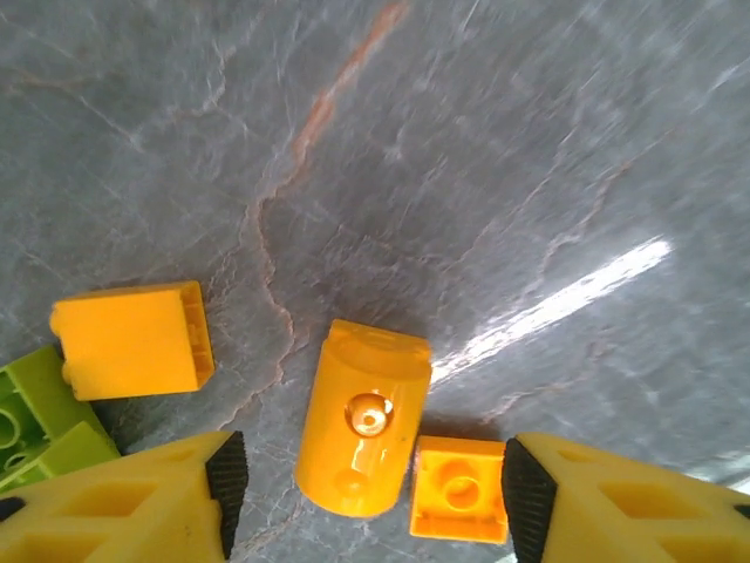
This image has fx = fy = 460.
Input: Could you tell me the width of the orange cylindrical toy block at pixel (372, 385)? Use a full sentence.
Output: Side to side, the width of the orange cylindrical toy block at pixel (372, 385) is about 3.1 cm.
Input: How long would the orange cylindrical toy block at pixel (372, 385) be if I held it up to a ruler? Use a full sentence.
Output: The length of the orange cylindrical toy block at pixel (372, 385) is about 5.3 cm.
